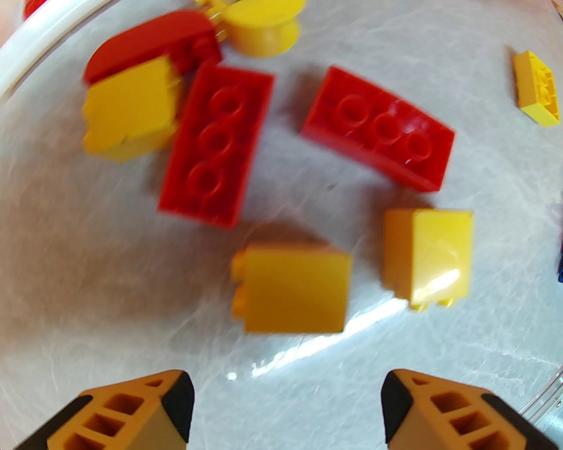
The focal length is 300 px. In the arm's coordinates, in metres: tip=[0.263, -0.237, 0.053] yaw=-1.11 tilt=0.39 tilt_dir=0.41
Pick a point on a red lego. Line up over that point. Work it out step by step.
Red lego: pixel (354, 117)
Going straight down, the gripper lands at: (262, 323)
Gap right in the picture ≈ 0.036 m
Gap up in the picture ≈ 0.091 m
Picture right, in the arm's axes = (cos(yaw), sin(yaw)) = (cos(-1.11), sin(-1.11)) = (0.445, -0.896)
Picture up, in the arm's axes = (-sin(yaw), cos(yaw)) = (0.896, 0.445)
Move = gap right × picture right + gap up × picture up = 0.036 × (0.445, -0.896) + 0.091 × (0.896, 0.445) = (0.098, 0.008) m
New position = tip + move = (0.263, -0.237) + (0.098, 0.008) = (0.361, -0.229) m
Length of the move = √(0.098² + 0.008²) = 0.098 m
Lined up before moving (within 0.02 m)? 0.098 ≥ 0.02, so no
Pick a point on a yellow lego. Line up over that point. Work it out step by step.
Yellow lego: pixel (427, 244)
Going straight down, the gripper lands at: (262, 323)
Gap right in the picture ≈ 0.064 m
Gap up in the picture ≈ 0.042 m
Picture right, in the arm's axes = (cos(yaw), sin(yaw)) = (cos(-1.11), sin(-1.11)) = (0.445, -0.896)
Picture up, in the arm's axes = (-sin(yaw), cos(yaw)) = (0.896, 0.445)
Move = gap right × picture right + gap up × picture up = 0.064 × (0.445, -0.896) + 0.042 × (0.896, 0.445) = (0.066, -0.039) m
New position = tip + move = (0.263, -0.237) + (0.066, -0.039) = (0.329, -0.276) m
Length of the move = √(0.066² + (-0.039)²) = 0.077 m
Lined up before moving (within 0.02 m)? 0.077 ≥ 0.02, so no
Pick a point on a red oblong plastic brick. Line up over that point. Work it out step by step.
Red oblong plastic brick: pixel (182, 35)
Going straight down, the gripper lands at: (262, 323)
Gap right in the picture ≈ -0.035 m
Gap up in the picture ≈ 0.126 m
Picture right, in the arm's axes = (cos(yaw), sin(yaw)) = (cos(-1.11), sin(-1.11)) = (0.445, -0.896)
Picture up, in the arm's axes = (-sin(yaw), cos(yaw)) = (0.896, 0.445)
Move = gap right × picture right + gap up × picture up = -0.035 × (0.445, -0.896) + 0.126 × (0.896, 0.445) = (0.097, 0.087) m
New position = tip + move = (0.263, -0.237) + (0.097, 0.087) = (0.360, -0.150) m
Length of the move = √(0.097² + 0.087²) = 0.130 m
Lined up before moving (within 0.02 m)? 0.130 ≥ 0.02, so no
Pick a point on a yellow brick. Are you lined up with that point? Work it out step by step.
Yellow brick: pixel (129, 111)
Going straight down, the gripper lands at: (262, 323)
Gap right in the picture ≈ -0.053 m
Gap up in the picture ≈ 0.092 m
Picture right, in the arm's axes = (cos(yaw), sin(yaw)) = (cos(-1.11), sin(-1.11)) = (0.445, -0.896)
Picture up, in the arm's axes = (-sin(yaw), cos(yaw)) = (0.896, 0.445)
Move = gap right × picture right + gap up × picture up = -0.053 × (0.445, -0.896) + 0.092 × (0.896, 0.445) = (0.059, 0.088) m
New position = tip + move = (0.263, -0.237) + (0.059, 0.088) = (0.322, -0.149) m
Length of the move = √(0.059² + 0.088²) = 0.106 m
Lined up (within 0.02 m)? 0.106 ≥ 0.02, so no
